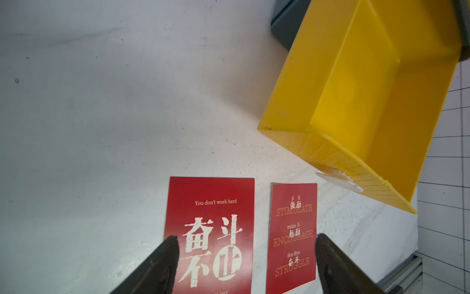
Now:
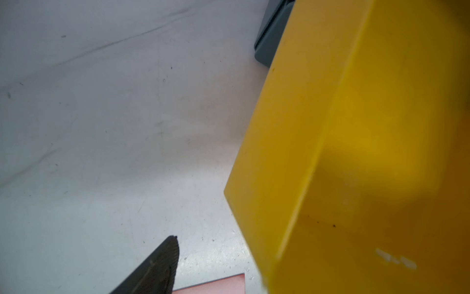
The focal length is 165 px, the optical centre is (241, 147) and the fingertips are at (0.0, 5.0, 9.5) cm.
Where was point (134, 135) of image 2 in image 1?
[185, 40]
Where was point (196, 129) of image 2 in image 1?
[228, 53]
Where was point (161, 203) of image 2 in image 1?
[199, 101]
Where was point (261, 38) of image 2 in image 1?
[276, 18]
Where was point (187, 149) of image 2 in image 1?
[221, 65]
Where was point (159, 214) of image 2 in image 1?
[197, 109]
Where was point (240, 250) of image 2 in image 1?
[252, 159]
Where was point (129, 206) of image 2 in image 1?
[175, 95]
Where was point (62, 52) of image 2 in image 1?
out of view
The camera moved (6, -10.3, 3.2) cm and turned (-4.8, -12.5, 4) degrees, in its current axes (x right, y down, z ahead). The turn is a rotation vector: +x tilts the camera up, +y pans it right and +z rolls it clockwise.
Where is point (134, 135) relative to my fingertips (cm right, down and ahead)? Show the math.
Match in image 1: (185, 40)
Lens distortion: small
Corrected for the turn = (185, 40) rotated by (4.8, 12.5, -4) degrees = (213, 29)
Parallax in y = 29 - 135 = -106 px
Pixels from centre = 29 - 147 = -118 px
Depth = (focal length × move down - pixels from centre × move ahead) / parallax = (165 × (-10.3) - (-118) × 3.2) / (-106) = (-1699.5 - (-377.6)) / (-106) = -1321.9 / (-106) = 12.5 cm
Right of the camera = (x - centre x) × depth / focal length = (134 - 241) × 12.5 / 165 = -8.1 cm
Down from the camera = (y - centre y) × depth / focal length = (135 - 147) × 12.5 / 165 = -0.9 cm
Offset = (right, down, depth) - fingertips = (-8.1, -0.9, 12.5) - (0.0, 5.0, 9.5) = (-8.1, -5.9, 3.0) cm
Between the fingers? no
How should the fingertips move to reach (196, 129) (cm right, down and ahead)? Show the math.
Match in image 1: (228, 53)
Lens distortion: small
Corrected for the turn = (228, 53) rotated by (4.8, 12.5, -4) degrees = (257, 33)
Parallax in y = 33 - 129 = -96 px
Pixels from centre = 33 - 147 = -114 px
Depth = (focal length × move down - pixels from centre × move ahead) / parallax = (165 × (-10.3) - (-114) × 3.2) / (-96) = (-1699.5 - (-364.8)) / (-96) = -1334.7 / (-96) = 13.9 cm
Right of the camera ≈ -3.9 cm
Down from the camera ≈ -1.4 cm
Offset = (right, down, depth) - fingertips = (-3.9, -1.4, 13.9) - (0.0, 5.0, 9.5) = (-3.9, -6.4, 4.4) cm
Between the fingers? no
